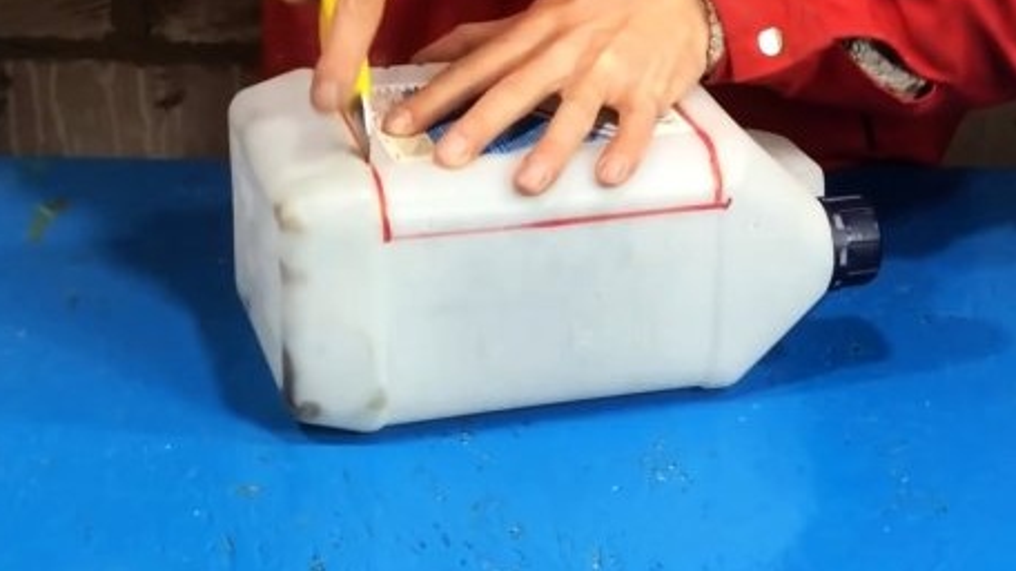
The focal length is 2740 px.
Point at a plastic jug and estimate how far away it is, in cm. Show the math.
Location: (520, 262)
Edge pixels: (235, 257), (876, 262)
Apparent span = √((876 − 235)² + (262 − 257)²) = 641 px
Physical span ≈ 30.0 cm
Distance = focal length × physical span / apparent span = 2740 × 30.0 / 641 = 128.2 cm
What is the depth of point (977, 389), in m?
1.360
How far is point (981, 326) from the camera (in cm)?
142.0
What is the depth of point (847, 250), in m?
1.347
